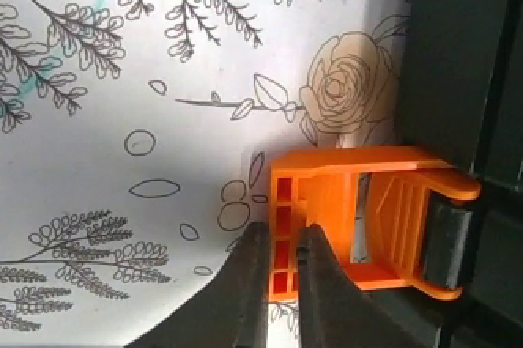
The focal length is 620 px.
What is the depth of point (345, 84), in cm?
15.0
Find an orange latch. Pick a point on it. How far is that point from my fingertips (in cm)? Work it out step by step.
Where the fingertips would meet: at (281, 237), depth: about 14.9 cm
Orange latch: at (315, 183), depth: about 14.7 cm
Forward = object depth - fingertip depth = 14.7 - 14.9 = -0.2 cm
Right of the fingertips: about 0.8 cm
Down from the fingertips: about -1.3 cm
Total distance = sqrt(forward^2 + right^2 + down^2) = sqrt((-0.2)^2 + 0.8^2 + (-1.3)^2) = 1.5 cm
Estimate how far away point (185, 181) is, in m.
0.131
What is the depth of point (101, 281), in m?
0.127
